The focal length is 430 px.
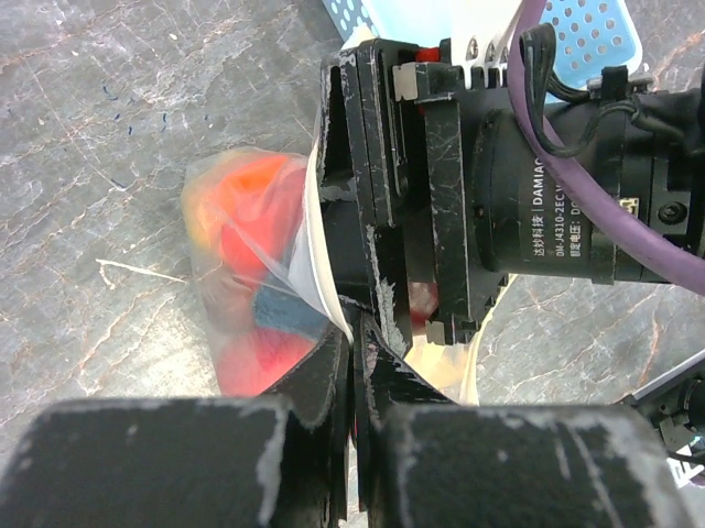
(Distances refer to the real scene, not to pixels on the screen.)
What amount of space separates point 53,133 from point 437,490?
1.280 feet

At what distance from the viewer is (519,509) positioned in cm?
2.9

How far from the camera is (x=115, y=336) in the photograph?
1.091ft

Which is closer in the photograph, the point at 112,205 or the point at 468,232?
the point at 468,232

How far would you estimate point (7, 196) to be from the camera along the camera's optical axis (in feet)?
1.026

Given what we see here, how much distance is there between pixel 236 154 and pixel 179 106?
0.058 meters

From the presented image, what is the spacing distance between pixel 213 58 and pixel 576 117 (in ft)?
1.030

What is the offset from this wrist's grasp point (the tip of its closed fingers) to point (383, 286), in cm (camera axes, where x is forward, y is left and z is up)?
(-1.7, -1.0, 1.2)

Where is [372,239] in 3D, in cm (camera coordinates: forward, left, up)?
(12.4, -0.4, 0.7)

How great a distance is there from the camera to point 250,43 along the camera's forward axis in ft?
1.163

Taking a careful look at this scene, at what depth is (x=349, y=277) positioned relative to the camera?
5.93 inches

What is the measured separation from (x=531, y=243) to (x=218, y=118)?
0.299 meters

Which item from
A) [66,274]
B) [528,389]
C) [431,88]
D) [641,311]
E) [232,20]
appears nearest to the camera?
[431,88]

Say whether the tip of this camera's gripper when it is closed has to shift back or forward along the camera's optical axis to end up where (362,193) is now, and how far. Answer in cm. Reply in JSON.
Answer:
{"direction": "back", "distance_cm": 2.9}

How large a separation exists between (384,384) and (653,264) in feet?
0.252

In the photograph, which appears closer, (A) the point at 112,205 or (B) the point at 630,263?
(B) the point at 630,263

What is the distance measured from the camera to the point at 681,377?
0.470 metres

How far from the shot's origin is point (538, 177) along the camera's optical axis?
0.399 feet

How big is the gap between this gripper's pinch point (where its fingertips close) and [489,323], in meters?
0.298

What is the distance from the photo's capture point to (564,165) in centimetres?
11.6

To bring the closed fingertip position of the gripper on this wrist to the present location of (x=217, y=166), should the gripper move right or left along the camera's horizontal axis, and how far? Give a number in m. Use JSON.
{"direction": "left", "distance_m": 0.109}

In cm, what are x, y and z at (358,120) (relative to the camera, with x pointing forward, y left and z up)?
(11.4, 0.0, 3.8)

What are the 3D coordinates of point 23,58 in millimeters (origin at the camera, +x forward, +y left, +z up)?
(314, 247, 151)

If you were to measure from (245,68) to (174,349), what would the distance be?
237 mm

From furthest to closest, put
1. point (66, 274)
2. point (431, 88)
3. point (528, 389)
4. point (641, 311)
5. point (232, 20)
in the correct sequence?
1. point (641, 311)
2. point (528, 389)
3. point (232, 20)
4. point (66, 274)
5. point (431, 88)

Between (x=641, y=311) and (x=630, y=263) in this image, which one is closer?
(x=630, y=263)

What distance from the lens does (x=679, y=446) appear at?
47.1 cm
